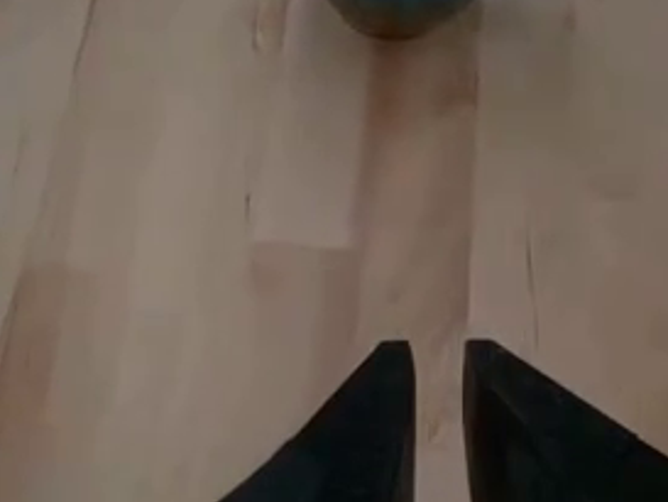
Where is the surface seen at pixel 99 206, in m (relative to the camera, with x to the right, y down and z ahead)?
(-0.100, -0.019, 0.343)

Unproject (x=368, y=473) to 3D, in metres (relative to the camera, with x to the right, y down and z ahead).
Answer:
(0.003, 0.019, 0.068)

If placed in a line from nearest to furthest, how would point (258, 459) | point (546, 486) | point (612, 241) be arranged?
point (546, 486)
point (258, 459)
point (612, 241)

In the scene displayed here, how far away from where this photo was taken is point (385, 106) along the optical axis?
362 millimetres

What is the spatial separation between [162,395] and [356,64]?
0.562 ft

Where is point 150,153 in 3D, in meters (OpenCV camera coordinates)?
(-0.080, -0.043, 0.351)

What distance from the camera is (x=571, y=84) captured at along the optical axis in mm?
368

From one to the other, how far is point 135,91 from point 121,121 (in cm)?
1.6

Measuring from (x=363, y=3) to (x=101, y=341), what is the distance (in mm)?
176

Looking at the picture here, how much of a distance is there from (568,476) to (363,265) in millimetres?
271

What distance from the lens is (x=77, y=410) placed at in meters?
0.315

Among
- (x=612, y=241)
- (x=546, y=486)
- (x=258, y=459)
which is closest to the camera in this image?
(x=546, y=486)

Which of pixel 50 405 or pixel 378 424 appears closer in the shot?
pixel 378 424

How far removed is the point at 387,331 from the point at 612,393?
96 mm

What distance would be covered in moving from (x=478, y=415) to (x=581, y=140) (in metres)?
0.292

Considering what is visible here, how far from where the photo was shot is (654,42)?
1.238ft

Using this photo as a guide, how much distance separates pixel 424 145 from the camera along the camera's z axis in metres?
0.356

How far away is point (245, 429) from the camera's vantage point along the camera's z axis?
1.028ft

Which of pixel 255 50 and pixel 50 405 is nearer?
pixel 50 405

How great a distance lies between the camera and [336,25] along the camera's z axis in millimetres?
376

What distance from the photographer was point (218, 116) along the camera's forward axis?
1.175 feet

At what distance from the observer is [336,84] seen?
365 mm

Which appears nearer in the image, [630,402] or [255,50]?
[630,402]
